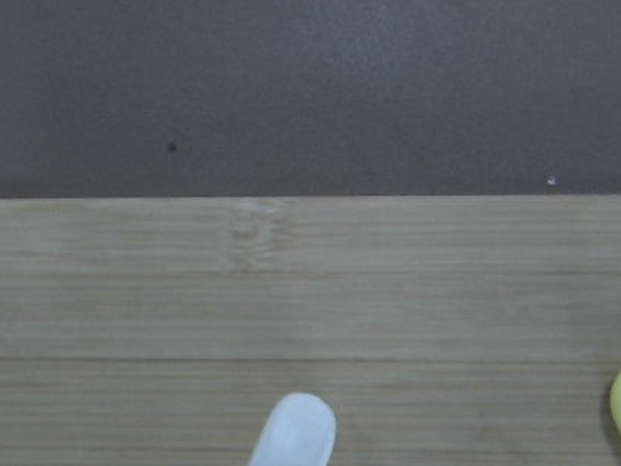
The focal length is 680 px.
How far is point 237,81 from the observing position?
0.641 ft

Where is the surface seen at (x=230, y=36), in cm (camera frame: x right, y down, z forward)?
(-2.3, -5.6, 19.6)

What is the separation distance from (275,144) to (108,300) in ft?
0.208

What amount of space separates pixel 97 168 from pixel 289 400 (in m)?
0.086

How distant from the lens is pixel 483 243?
0.574 feet

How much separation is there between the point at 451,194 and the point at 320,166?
3.7 cm

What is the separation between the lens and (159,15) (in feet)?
0.646

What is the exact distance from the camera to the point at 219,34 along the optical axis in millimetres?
196

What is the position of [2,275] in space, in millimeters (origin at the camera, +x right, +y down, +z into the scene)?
(-80, 11, 174)

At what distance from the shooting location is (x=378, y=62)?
0.196 meters

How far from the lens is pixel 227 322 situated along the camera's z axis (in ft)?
0.568

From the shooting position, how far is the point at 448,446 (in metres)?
0.171

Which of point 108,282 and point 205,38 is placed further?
point 205,38

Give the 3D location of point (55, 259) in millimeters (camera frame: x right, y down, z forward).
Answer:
(-66, 7, 175)

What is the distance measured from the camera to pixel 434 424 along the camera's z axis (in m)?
0.171

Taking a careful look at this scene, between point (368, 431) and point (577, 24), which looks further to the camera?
point (577, 24)

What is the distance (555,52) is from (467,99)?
0.028 m

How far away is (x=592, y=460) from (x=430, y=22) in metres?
0.125

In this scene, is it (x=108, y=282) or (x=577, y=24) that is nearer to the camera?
(x=108, y=282)

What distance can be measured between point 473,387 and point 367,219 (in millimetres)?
50

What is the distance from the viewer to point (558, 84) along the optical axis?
19.5cm
